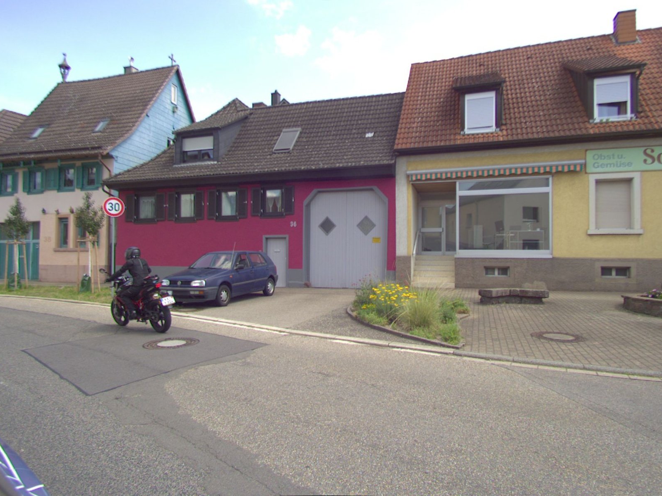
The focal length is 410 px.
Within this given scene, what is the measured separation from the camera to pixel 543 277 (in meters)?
13.1

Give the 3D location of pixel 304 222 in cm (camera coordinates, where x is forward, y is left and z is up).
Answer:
(1589, 101, 96)

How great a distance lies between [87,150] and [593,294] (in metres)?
21.1

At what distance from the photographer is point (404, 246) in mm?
14646

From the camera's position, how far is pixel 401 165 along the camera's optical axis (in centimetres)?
1474

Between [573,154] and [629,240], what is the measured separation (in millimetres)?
3014

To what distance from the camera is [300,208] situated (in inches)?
630

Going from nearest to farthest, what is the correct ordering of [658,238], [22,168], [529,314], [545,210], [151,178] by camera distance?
[529,314] → [658,238] → [545,210] → [151,178] → [22,168]

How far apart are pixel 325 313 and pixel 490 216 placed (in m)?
11.1

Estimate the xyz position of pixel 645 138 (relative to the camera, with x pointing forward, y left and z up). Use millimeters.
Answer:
(12368, -9396, 3183)

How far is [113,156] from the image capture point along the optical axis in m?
19.3

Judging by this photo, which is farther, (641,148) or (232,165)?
(232,165)

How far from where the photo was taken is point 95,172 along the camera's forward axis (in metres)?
19.5

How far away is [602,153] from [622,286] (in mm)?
4002

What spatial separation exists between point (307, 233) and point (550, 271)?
847cm

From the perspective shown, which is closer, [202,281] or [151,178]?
[202,281]

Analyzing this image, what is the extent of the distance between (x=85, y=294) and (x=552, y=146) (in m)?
16.2

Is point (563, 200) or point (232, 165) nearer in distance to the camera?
point (563, 200)

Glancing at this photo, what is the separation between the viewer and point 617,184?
12.7m

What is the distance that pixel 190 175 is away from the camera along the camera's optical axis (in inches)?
664

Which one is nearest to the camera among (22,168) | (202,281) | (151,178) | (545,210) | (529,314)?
(529,314)

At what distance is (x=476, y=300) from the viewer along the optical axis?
11.1m

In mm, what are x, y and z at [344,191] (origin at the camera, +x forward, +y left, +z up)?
(15688, -496, 2091)
